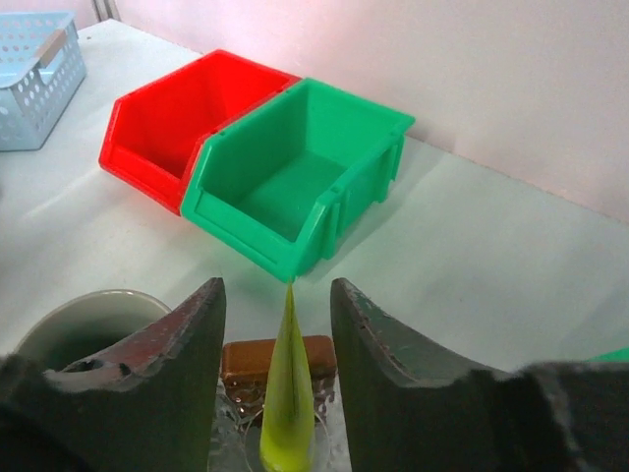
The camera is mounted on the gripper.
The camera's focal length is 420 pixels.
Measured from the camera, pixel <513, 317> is 32.7 cm away.
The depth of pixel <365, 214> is 39.8 cm.
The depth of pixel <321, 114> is 42.0 cm.
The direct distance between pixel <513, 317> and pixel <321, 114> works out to 24.7 cm.
